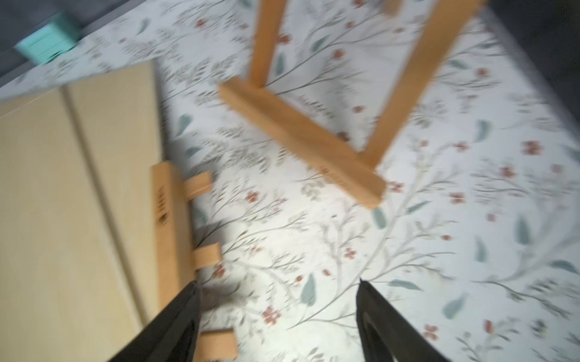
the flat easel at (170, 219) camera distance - 8 in
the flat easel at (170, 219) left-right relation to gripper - left
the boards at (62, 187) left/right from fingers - left by 9 in
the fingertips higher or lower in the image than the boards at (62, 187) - lower
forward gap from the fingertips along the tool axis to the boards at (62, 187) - 5 in
